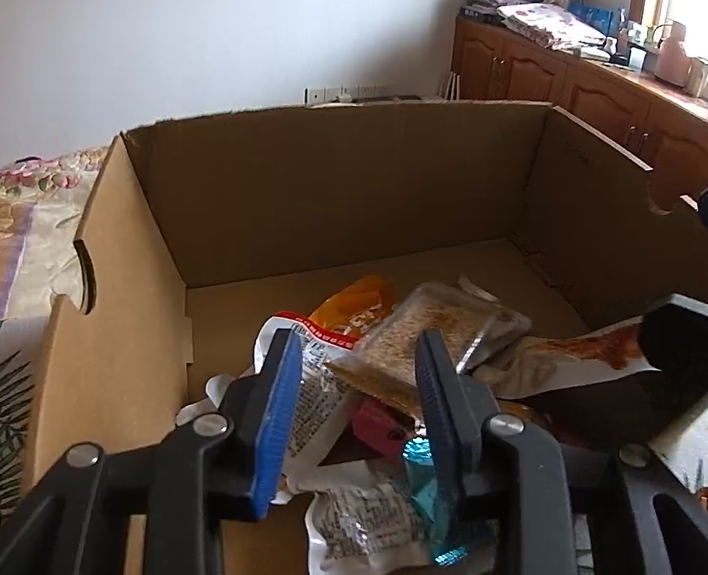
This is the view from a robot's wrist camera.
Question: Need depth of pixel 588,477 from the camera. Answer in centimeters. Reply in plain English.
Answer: Measured from the camera, pixel 588,477 is 6.8 centimeters away.

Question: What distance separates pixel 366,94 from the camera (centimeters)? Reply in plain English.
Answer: The z-distance from the camera to pixel 366,94 is 192.8 centimeters.

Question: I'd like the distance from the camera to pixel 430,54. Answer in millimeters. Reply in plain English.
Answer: In camera coordinates, pixel 430,54 has a depth of 1887 millimeters.

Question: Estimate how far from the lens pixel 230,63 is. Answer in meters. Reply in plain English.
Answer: Pixel 230,63 has a depth from the camera of 1.607 meters.

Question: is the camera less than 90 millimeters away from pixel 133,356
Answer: no

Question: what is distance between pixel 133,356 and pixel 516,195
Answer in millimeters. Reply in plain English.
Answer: A string stretched from pixel 133,356 to pixel 516,195 would measure 292 millimeters.

